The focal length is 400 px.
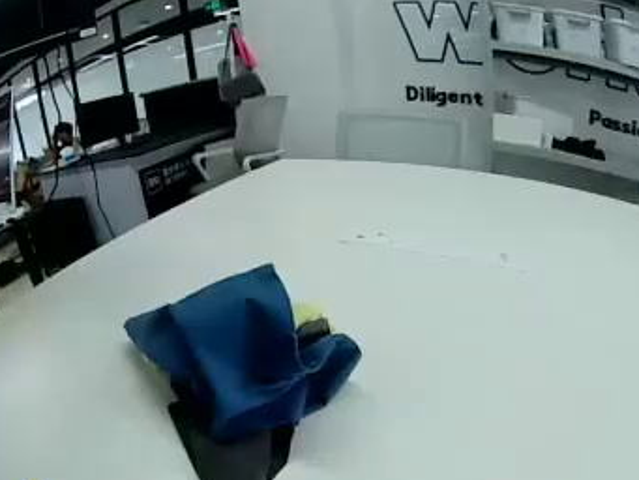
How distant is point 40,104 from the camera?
4387mm

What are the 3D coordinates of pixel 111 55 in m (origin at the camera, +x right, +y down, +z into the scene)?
(-2.314, -2.326, 3.866)

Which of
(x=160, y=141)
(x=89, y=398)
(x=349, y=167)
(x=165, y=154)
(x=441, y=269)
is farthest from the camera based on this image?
(x=160, y=141)

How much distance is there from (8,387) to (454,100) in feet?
9.17

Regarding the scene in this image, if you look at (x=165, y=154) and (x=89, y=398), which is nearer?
(x=89, y=398)

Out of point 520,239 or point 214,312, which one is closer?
point 214,312

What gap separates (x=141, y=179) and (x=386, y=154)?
1505 mm

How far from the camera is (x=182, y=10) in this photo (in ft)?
11.19

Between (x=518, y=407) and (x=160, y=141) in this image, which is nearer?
(x=518, y=407)

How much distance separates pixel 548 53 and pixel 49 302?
2.26 meters

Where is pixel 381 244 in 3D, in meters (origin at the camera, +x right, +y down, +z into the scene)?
(0.095, 0.006, 0.607)

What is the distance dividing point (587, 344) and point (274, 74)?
106.98 inches

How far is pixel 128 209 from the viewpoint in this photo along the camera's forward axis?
87.57 inches

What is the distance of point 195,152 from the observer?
2.51m

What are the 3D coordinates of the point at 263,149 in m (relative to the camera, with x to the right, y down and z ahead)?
(-0.328, -0.562, 2.362)

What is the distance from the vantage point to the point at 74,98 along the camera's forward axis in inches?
154.11

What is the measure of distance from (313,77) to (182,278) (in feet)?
7.94

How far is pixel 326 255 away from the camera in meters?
0.58

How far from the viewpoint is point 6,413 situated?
0.942 feet

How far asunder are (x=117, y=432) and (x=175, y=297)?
0.762 feet

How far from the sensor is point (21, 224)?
588 millimetres

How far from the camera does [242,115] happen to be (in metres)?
2.52

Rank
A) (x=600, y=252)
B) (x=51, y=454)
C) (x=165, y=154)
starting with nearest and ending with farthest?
(x=51, y=454) < (x=600, y=252) < (x=165, y=154)
